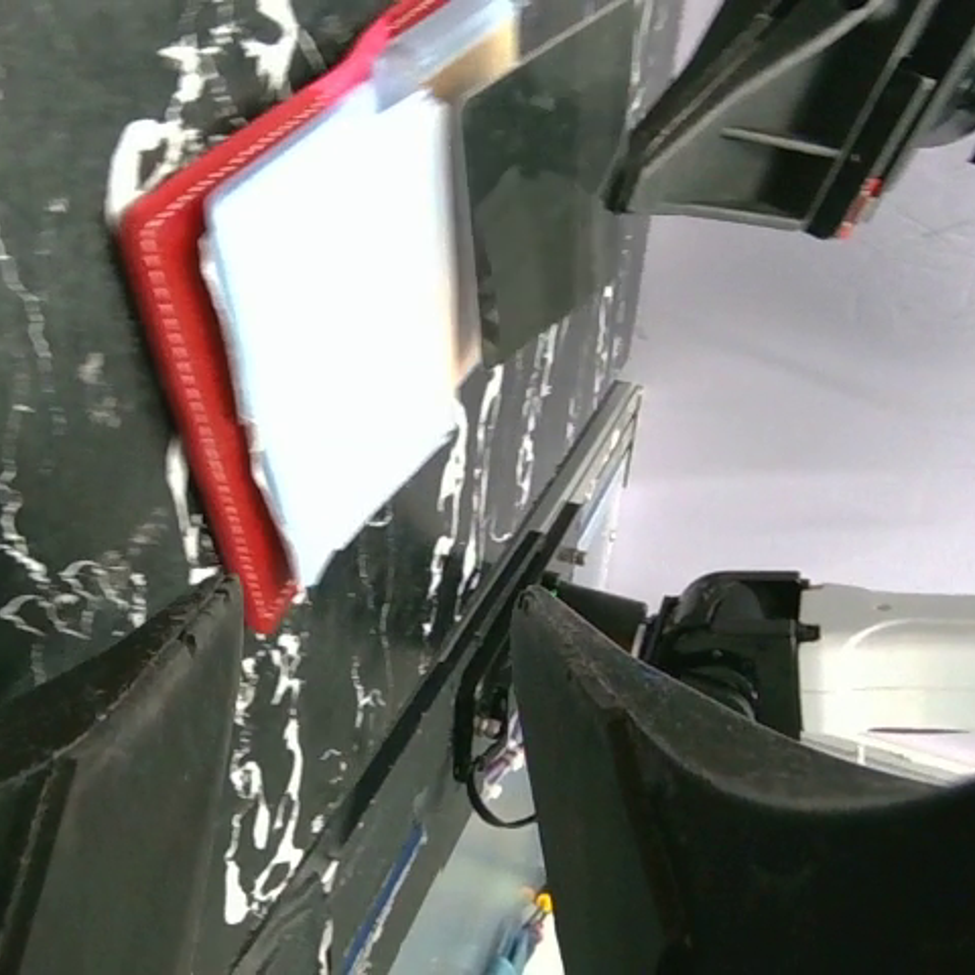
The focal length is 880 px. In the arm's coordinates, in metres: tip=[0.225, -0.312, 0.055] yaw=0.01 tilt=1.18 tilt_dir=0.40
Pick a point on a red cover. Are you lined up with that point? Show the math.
Red cover: at (159, 228)
Going straight down, the gripper lands at: (156, 540)
Offset right in the picture ≈ 0.005 m
Offset up in the picture ≈ 0.057 m
Picture right, in the arm's axes = (cos(yaw), sin(yaw)) = (cos(0.01), sin(0.01)) = (1.000, 0.010)
Picture up, in the arm's axes = (-sin(yaw), cos(yaw)) = (-0.010, 1.000)
Move = offset right * picture right + offset up * picture up = 0.005 * (1.000, 0.010) + 0.057 * (-0.010, 1.000) = (0.004, 0.057) m
New position = tip + move = (0.225, -0.312) + (0.004, 0.057) = (0.229, -0.255) m
Length of the move = sqrt(0.004^2 + 0.057^2) = 0.057 m
Lined up (within 0.02 m)? 0.057 >= 0.02, so no
